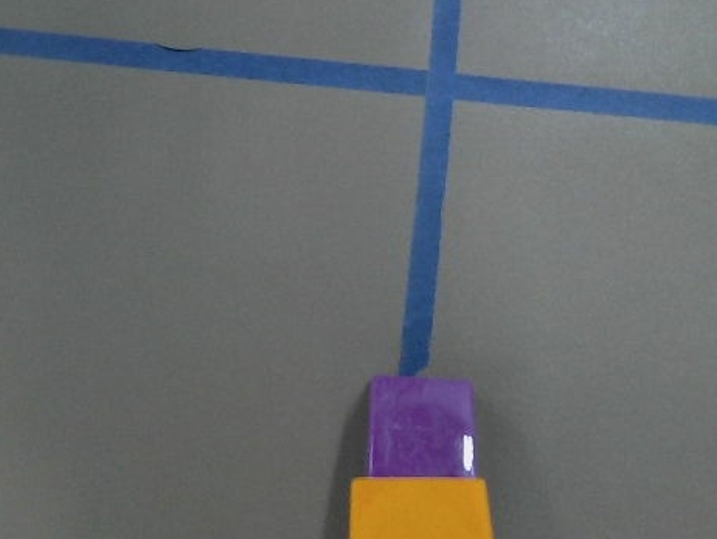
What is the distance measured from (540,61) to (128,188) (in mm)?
153

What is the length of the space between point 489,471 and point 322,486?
0.055 metres

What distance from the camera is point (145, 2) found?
266 millimetres

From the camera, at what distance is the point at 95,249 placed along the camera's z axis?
247 millimetres

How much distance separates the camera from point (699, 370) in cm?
23.7

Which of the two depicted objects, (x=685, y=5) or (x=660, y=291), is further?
(x=685, y=5)

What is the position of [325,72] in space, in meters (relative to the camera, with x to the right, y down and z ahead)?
(-0.012, -0.071, 0.260)

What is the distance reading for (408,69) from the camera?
25.9 cm

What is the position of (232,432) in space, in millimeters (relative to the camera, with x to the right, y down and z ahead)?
(-41, 53, 234)

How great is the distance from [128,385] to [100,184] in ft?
0.233

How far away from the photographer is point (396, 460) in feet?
0.665

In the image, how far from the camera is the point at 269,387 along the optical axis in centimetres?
23.7

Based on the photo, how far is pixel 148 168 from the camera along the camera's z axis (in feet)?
0.829

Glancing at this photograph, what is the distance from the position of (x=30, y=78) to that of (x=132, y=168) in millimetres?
51

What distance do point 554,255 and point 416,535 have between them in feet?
0.388

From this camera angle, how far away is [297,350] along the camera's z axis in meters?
0.240

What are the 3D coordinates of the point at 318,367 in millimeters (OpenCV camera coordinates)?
(-13, 33, 238)

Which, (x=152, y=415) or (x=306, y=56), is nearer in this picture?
(x=152, y=415)

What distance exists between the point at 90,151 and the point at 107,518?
12.4 cm

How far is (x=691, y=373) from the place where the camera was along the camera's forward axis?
237mm
